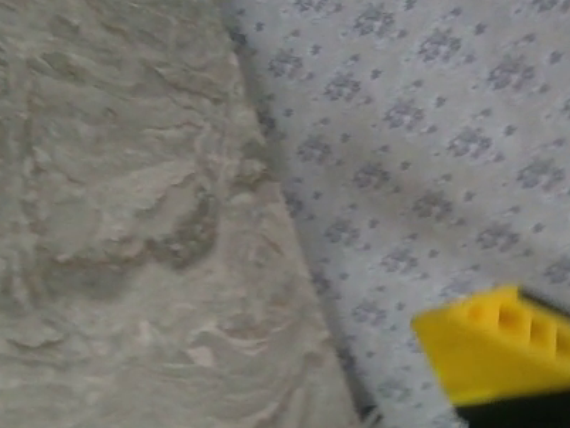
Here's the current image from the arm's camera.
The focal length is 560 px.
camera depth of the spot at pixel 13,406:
37 centimetres
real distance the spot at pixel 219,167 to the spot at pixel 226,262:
11 centimetres
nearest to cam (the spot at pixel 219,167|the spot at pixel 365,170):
the spot at pixel 219,167
